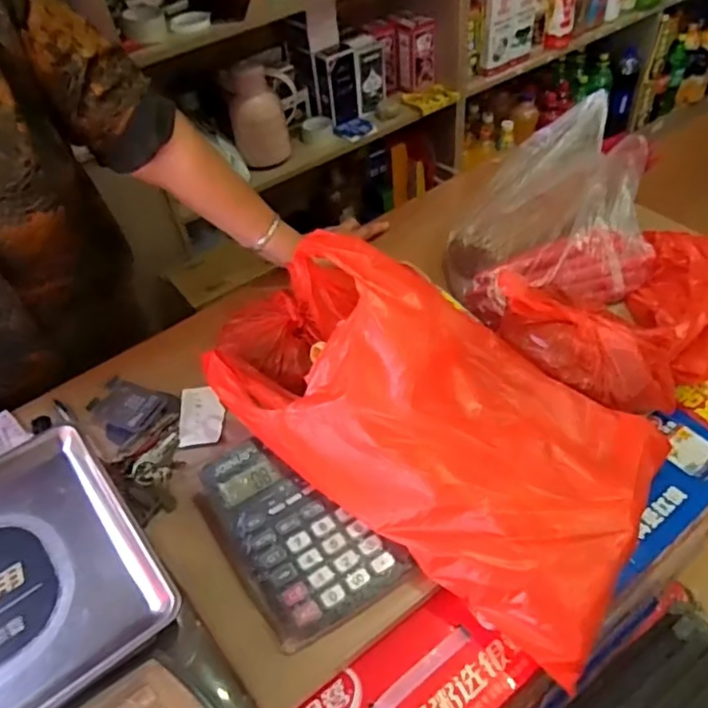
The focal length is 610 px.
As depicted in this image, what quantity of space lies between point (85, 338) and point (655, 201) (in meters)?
2.383

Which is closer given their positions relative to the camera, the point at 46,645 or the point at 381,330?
the point at 46,645

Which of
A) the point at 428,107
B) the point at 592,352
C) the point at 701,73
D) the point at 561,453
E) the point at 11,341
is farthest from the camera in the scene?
the point at 701,73

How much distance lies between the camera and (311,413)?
1.930ft

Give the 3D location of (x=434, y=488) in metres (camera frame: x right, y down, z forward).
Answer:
(0.073, 0.123, 0.549)

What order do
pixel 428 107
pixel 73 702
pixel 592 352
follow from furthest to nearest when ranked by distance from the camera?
1. pixel 428 107
2. pixel 592 352
3. pixel 73 702

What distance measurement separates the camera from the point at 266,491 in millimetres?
609

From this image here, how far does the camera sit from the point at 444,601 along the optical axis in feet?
1.873

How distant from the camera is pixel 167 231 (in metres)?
1.470

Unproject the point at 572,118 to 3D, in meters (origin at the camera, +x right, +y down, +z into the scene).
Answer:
(0.297, -0.318, 0.846)

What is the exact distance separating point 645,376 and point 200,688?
1.679 ft

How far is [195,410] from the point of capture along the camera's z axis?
72.7 cm

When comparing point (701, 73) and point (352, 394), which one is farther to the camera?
point (701, 73)

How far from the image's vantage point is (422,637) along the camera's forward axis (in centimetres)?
55.5

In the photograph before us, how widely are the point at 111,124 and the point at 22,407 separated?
0.356 m

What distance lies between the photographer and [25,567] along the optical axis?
1.641 ft

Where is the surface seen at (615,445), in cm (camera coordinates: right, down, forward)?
(25.1, 8.9, 58.1)

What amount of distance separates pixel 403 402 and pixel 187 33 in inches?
43.76

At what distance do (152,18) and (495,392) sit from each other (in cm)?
113.1

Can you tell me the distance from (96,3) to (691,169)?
2.181 m

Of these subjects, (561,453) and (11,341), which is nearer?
(561,453)

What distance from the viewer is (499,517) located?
0.533 meters

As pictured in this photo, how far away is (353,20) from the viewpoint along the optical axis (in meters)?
1.746
